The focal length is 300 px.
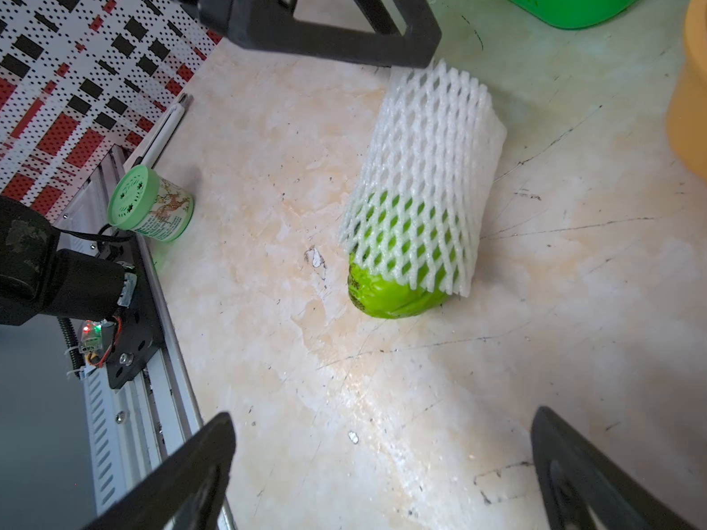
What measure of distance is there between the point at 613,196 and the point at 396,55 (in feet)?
0.46

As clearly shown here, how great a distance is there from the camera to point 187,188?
1.269ft

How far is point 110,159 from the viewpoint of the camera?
53.7 cm

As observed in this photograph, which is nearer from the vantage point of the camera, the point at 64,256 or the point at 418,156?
the point at 418,156

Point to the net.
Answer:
(427, 150)

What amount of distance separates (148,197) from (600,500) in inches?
15.25

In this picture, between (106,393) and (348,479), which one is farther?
(106,393)

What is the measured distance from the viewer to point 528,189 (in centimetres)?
18.3

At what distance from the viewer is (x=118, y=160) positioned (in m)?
0.52

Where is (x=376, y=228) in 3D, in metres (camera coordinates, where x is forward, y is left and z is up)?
(0.152, -0.013, 0.017)

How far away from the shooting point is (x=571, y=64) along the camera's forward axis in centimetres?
19.2

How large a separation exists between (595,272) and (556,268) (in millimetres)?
18

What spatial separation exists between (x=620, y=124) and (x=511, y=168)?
63 millimetres

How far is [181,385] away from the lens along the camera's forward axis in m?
0.28

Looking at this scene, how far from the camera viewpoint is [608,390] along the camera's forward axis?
0.14 metres

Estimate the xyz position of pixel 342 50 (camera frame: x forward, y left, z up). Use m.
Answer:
(0.121, 0.004, 0.081)

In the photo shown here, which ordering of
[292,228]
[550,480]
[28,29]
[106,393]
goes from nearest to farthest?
[550,480] < [292,228] < [106,393] < [28,29]

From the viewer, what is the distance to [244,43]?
0.354ft
